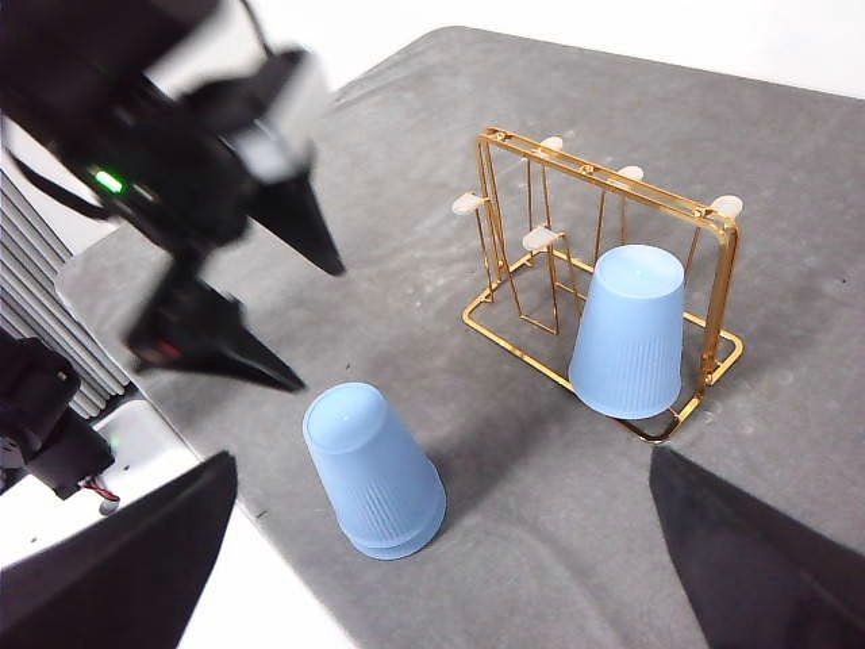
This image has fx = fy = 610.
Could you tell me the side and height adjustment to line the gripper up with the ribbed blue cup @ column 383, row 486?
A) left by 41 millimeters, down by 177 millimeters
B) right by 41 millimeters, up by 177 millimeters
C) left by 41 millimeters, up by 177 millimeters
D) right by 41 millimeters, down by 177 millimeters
A
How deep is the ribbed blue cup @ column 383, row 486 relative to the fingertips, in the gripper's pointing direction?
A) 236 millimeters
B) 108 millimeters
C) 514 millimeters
A
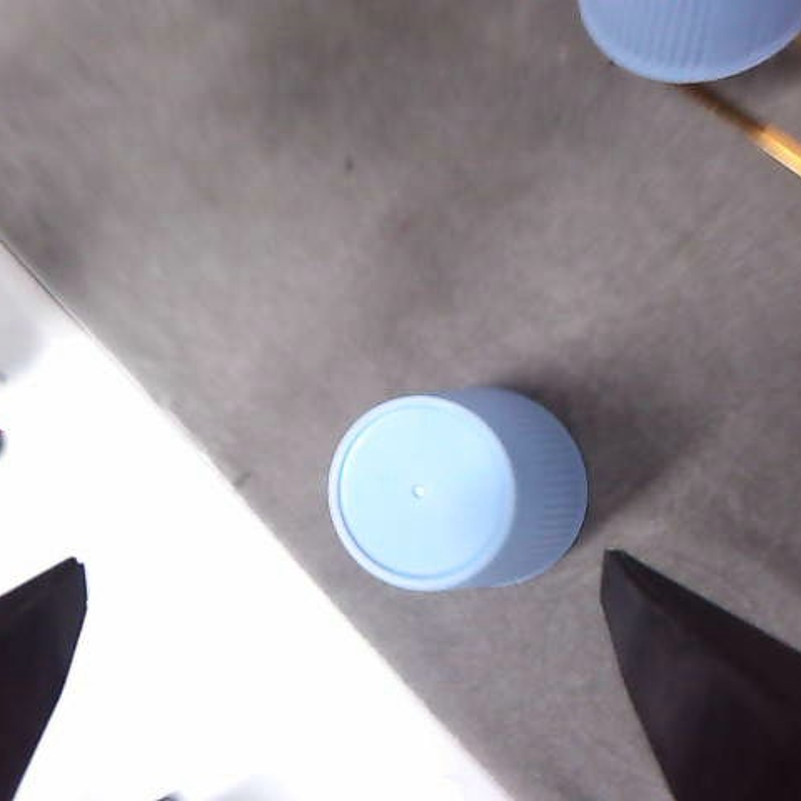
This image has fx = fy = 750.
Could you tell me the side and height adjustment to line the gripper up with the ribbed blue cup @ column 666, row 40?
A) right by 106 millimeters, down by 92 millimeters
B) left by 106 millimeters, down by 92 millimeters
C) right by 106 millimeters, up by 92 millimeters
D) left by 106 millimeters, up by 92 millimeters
C
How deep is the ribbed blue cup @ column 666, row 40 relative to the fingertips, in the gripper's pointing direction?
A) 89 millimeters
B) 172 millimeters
B
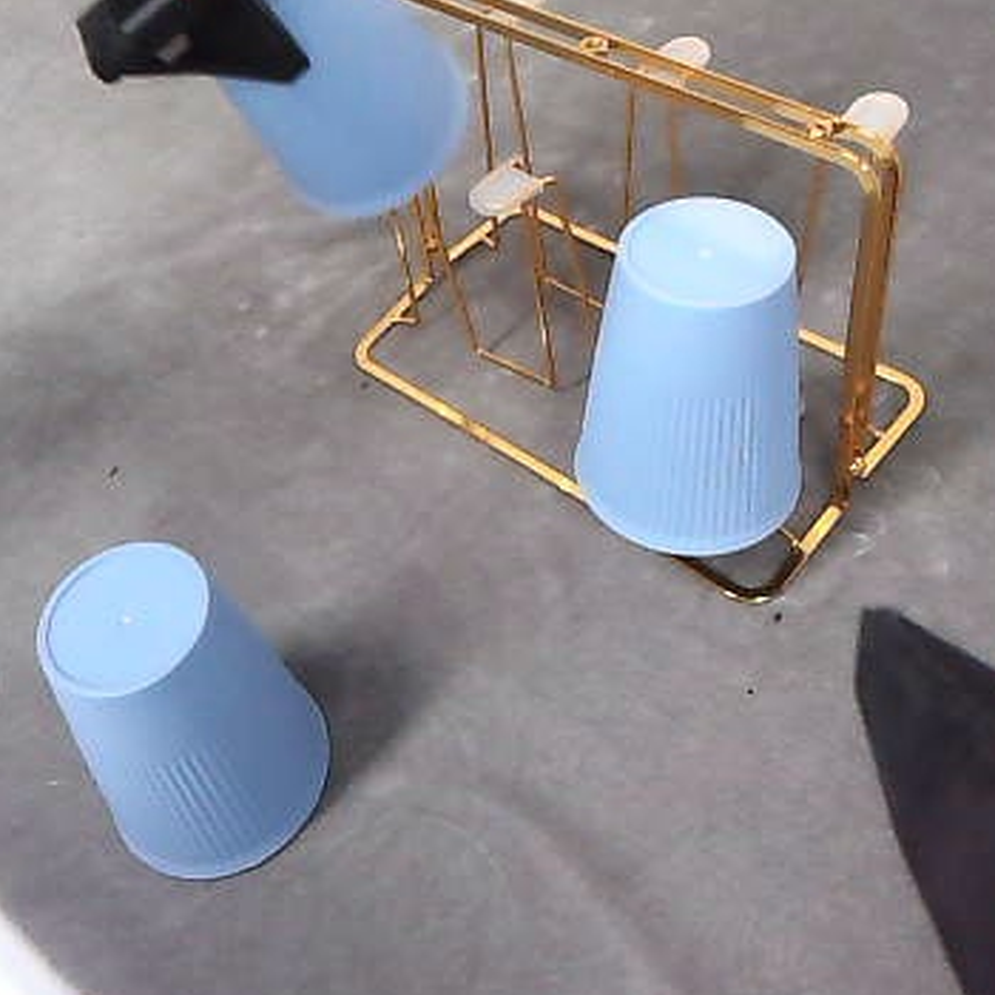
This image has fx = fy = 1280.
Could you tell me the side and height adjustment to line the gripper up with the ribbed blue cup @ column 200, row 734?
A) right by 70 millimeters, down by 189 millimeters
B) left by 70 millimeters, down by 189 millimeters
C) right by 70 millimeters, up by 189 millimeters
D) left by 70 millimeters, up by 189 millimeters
B
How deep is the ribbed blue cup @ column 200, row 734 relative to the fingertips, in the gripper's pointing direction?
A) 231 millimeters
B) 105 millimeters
A
